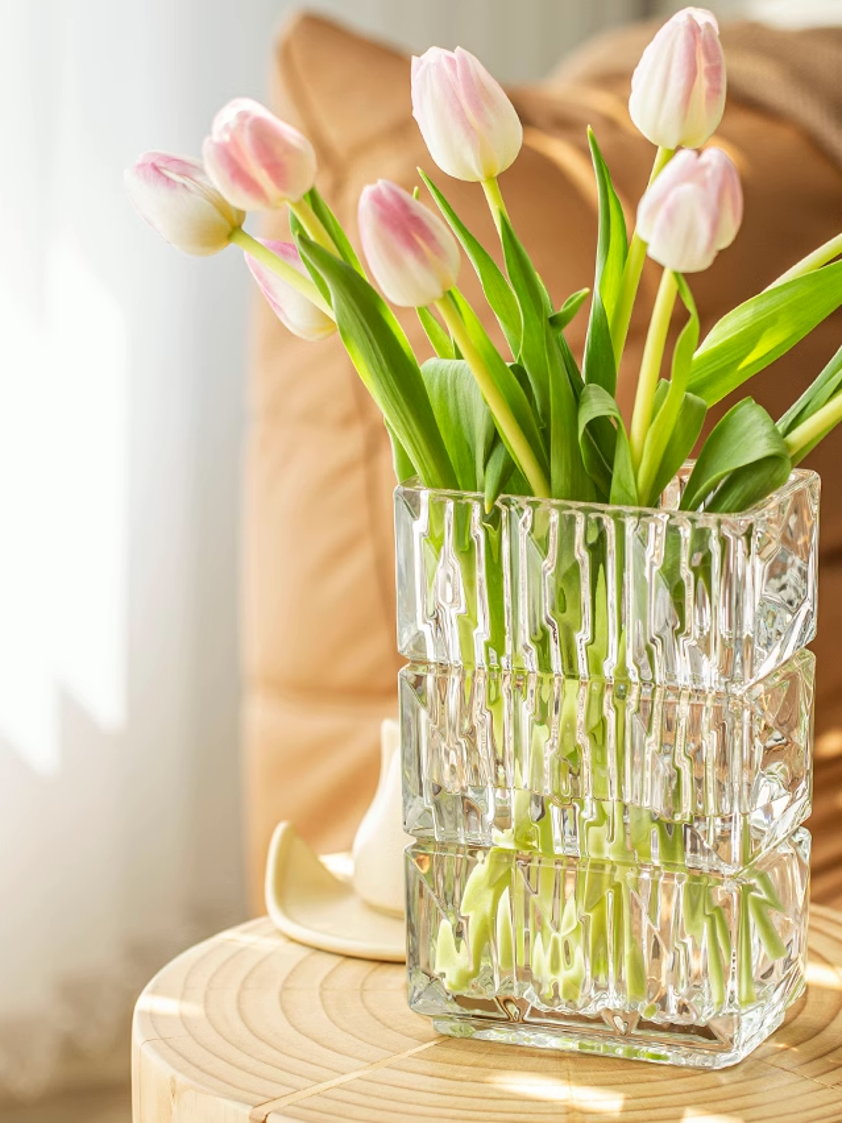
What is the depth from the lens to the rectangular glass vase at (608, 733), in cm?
153.2
